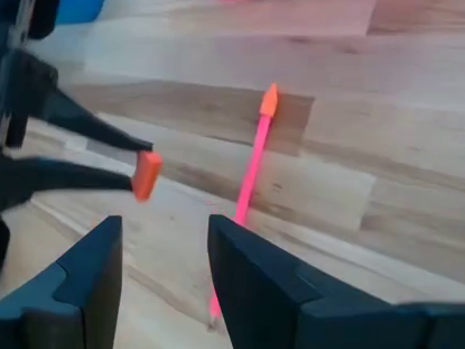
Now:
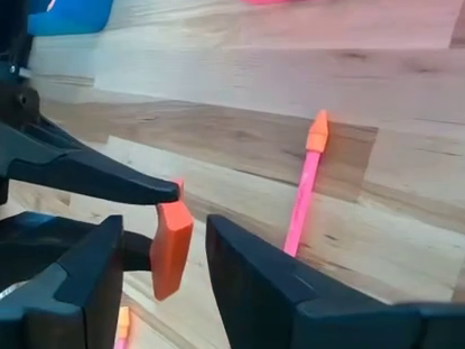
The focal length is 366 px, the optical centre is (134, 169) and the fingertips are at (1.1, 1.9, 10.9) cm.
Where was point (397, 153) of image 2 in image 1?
[328, 115]
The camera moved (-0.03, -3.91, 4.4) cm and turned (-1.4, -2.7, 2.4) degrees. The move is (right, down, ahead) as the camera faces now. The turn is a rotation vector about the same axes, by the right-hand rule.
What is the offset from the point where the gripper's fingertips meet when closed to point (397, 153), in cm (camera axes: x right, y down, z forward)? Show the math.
Match in image 1: (328, 115)
Lens distortion: small
Without the rotation = (328, 115) rotated by (1.4, 2.7, -2.4) degrees = (349, 96)
Parallax in y = 96 − 153 = -57 px
Pixels from centre = 96 − 169 = -73 px
Depth = (focal length × move down − pixels from centre × move ahead) / parallax = (366 × (-3.91) − (-73) × 4.4) / (-57) = (-1431.06 − (-321.2)) / (-57) = -1109.86 / (-57) = 19.5 cm
Right of the camera ≈ 14.2 cm
Down from the camera ≈ -0.9 cm
Offset = (right, down, depth) − fingertips = (14.2, -0.9, 19.5) − (1.1, 1.9, 10.9) = (13.1, -2.8, 8.6) cm
Between the fingers? no
